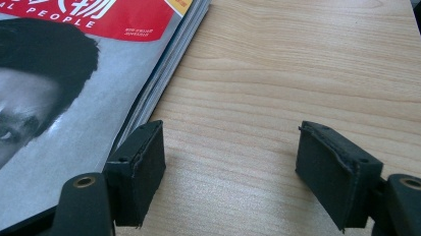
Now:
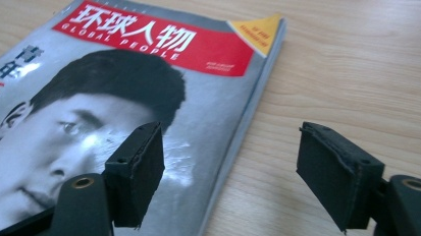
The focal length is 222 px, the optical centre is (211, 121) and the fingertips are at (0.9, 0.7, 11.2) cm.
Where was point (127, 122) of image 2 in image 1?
[26, 98]
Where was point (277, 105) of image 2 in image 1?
[200, 69]
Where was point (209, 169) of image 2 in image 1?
[111, 139]
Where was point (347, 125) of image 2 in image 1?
[271, 86]
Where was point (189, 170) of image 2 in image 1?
[91, 143]
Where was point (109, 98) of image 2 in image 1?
[6, 72]
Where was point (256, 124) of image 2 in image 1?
[175, 91]
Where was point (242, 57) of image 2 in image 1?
[161, 21]
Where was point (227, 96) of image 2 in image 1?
[142, 61]
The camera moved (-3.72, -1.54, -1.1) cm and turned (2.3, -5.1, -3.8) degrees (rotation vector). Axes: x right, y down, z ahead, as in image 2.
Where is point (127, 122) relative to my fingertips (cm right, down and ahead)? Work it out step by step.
Match in image 1: (26, 98)
Lens distortion: small
With the camera's turn undone = (26, 98) rotated by (-2.3, 5.1, 3.8) degrees = (59, 97)
Disparity in x = 59 - 127 = -68 px
Pixels from centre = 59 - 211 = -152 px
Depth = (focal length · move right - pixels from centre · move ahead) / disparity = (222 · (-3.72) - (-152) · (-1.1)) / (-68) = (-825.84 - 167.2) / (-68) = -993.04 / (-68) = 14.6 cm
Right of the camera = (x - centre x) · depth / focal length = (127 - 211) · 14.6 / 222 = -5.5 cm
Down from the camera = (y - centre y) · depth / focal length = (122 - 121) · 14.6 / 222 = 0.1 cm
From the fingertips = (right, down, depth) - fingertips = (-5.5, 0.1, 14.6) - (0.9, 0.7, 11.2) = (-6.4, -0.6, 3.4) cm
If I closed now, would that point be between the fingertips? no
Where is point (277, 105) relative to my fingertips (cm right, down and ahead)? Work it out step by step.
Match in image 1: (200, 69)
Lens distortion: small
With the camera's turn undone = (200, 69) rotated by (-2.3, 5.1, 3.8) degrees = (223, 78)
Disparity in x = 223 - 277 = -54 px
Pixels from centre = 223 - 211 = 12 px
Depth = (focal length · move right - pixels from centre · move ahead) / disparity = (222 · (-3.72) - 12 · (-1.1)) / (-54) = (-825.84 - (-13.2)) / (-54) = -812.64 / (-54) = 15.0 cm
Right of the camera = (x - centre x) · depth / focal length = (277 - 211) · 15.0 / 222 = 4.5 cm
Down from the camera = (y - centre y) · depth / focal length = (105 - 121) · 15.0 / 222 = -1.1 cm
From the fingertips = (right, down, depth) - fingertips = (4.5, -1.1, 15.0) - (0.9, 0.7, 11.2) = (3.6, -1.8, 3.8) cm
If I closed now, would that point be between the fingertips? no
